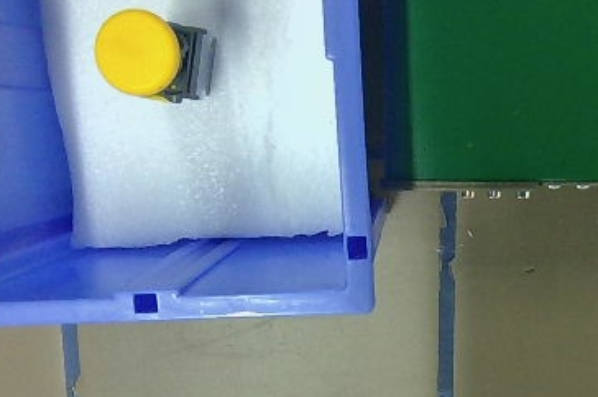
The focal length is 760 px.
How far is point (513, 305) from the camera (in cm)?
47.7
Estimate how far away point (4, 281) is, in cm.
37.6
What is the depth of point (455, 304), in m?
0.478
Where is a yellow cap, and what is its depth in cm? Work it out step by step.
Position in the image: (137, 46)
Endpoints: (138, 10), (138, 95)
Size in pixels = 95 − 10 = 85 px
Physical size ≈ 3.8 cm
Distance = focal length × physical size ÷ size in pixels = 760 × 3.8 ÷ 85 = 34.0 cm
